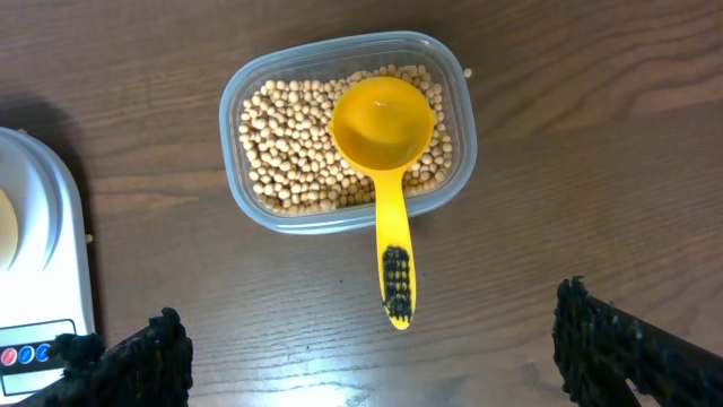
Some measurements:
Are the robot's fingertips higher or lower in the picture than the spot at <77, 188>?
Lower

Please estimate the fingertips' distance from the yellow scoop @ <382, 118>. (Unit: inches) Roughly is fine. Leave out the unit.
7

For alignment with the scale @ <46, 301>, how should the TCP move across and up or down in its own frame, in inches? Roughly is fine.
left 10 and down 5

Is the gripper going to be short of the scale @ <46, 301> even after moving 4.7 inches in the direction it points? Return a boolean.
True

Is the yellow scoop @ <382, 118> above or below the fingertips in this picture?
Above

